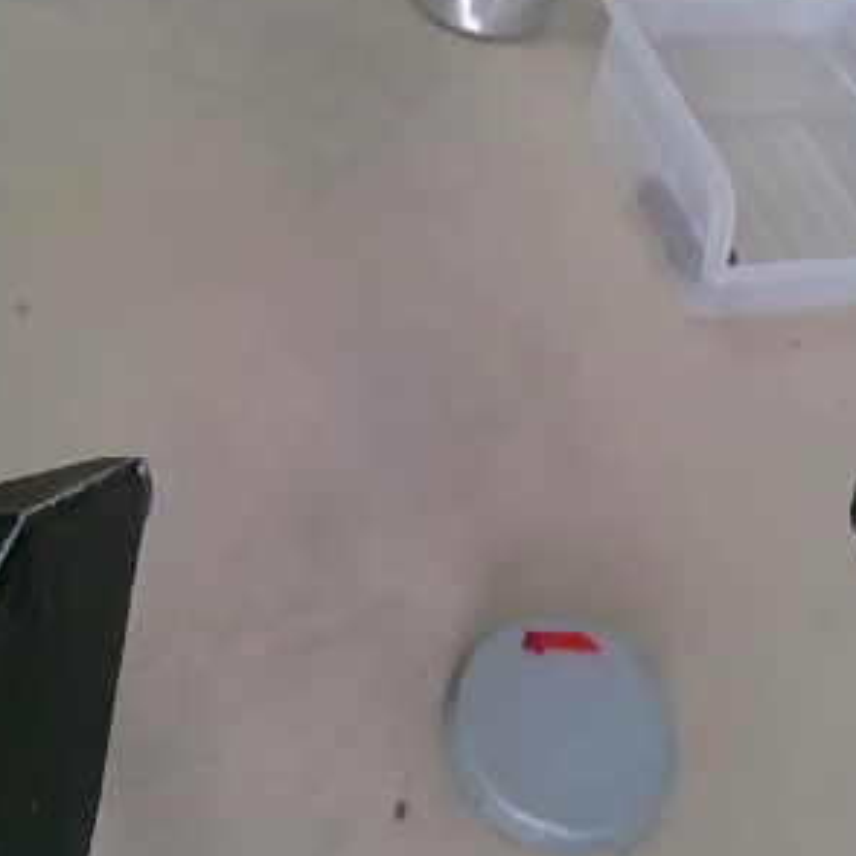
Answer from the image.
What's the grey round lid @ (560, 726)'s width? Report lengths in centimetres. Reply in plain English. From the image, the width of the grey round lid @ (560, 726) is estimated at 4.8 centimetres.
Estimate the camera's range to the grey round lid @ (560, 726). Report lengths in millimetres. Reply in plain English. The grey round lid @ (560, 726) lies at roughly 235 millimetres from the camera.
